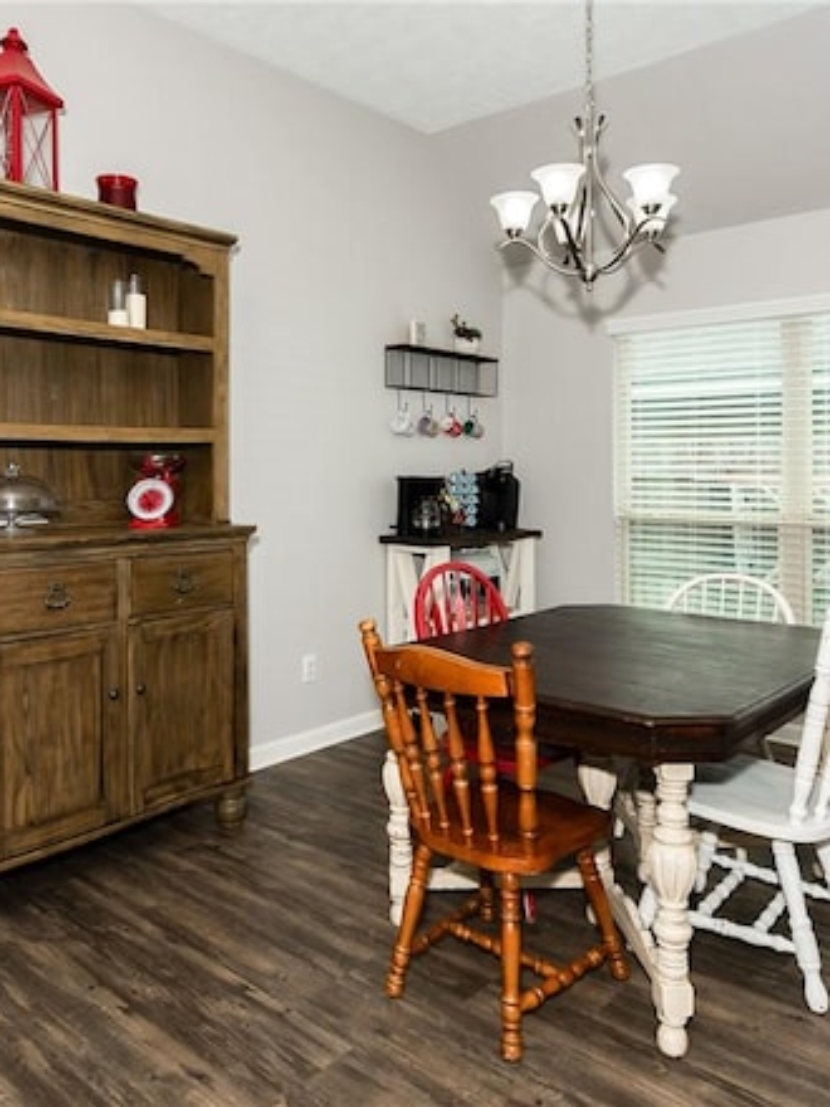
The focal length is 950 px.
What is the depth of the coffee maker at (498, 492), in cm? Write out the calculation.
Endpoints: (502, 461), (502, 532)
Physical size ~ 35.3 cm
Size in pixels = 532 - 461 = 71 px
Distance = focal length * physical size / size in pixels = 950 * 35.3 / 71 = 472.3 cm
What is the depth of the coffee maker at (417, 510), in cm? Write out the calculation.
Endpoints: (420, 475), (420, 536)
Physical size ~ 27.9 cm
Size in pixels = 536 - 475 = 61 px
Distance = focal length * physical size / size in pixels = 950 * 27.9 / 61 = 434.5 cm
